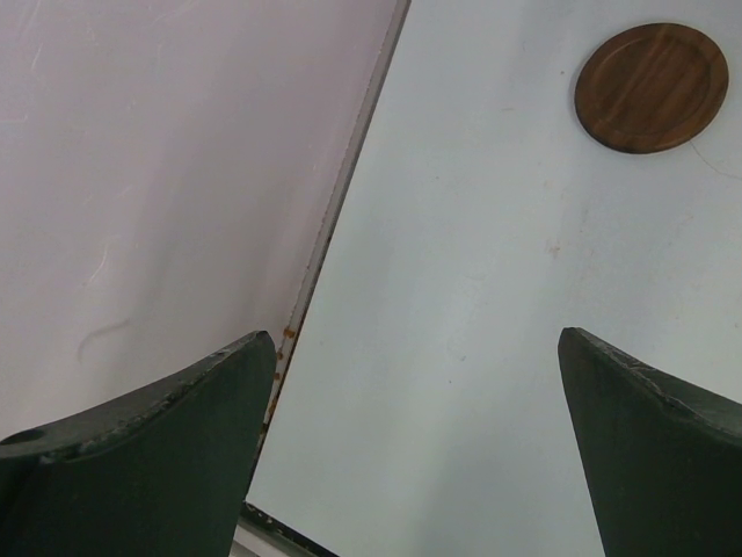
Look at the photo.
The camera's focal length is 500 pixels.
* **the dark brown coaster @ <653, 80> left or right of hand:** Right
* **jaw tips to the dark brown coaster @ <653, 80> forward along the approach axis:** 21.7 centimeters
